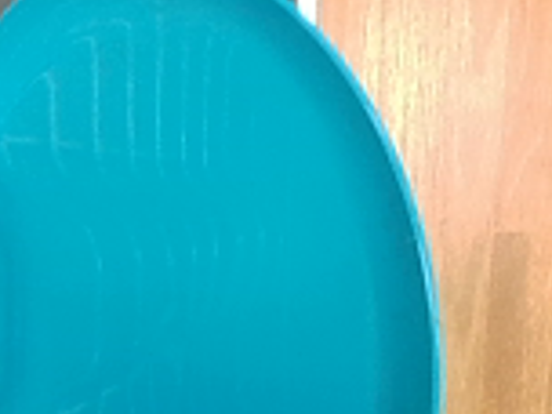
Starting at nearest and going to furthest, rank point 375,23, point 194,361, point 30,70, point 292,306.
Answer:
point 292,306 → point 194,361 → point 30,70 → point 375,23

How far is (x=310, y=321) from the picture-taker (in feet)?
0.761

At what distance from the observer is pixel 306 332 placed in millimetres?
233

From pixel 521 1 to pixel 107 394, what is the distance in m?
0.235

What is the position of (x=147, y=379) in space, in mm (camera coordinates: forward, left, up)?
(269, 32, -42)

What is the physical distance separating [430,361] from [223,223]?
0.222 feet

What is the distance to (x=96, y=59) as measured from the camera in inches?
10.59

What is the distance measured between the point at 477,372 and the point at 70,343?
0.647 ft

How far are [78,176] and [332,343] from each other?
0.089 meters

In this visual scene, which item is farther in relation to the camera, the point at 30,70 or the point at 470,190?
the point at 470,190

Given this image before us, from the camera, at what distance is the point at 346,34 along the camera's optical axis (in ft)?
1.308

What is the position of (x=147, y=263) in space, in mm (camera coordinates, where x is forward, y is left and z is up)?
(268, 31, -14)

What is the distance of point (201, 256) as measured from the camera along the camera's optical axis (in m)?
0.256

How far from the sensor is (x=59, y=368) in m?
0.289

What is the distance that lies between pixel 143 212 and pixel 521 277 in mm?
212

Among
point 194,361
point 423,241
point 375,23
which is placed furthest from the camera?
point 375,23

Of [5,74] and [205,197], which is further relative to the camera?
[5,74]

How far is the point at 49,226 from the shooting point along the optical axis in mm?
289

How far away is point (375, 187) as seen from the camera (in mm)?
213

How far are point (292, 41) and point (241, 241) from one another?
4.8 cm

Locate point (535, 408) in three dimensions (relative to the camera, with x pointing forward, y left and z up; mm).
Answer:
(441, -104, -81)

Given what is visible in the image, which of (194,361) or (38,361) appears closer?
(194,361)

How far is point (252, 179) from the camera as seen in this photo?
24.2cm
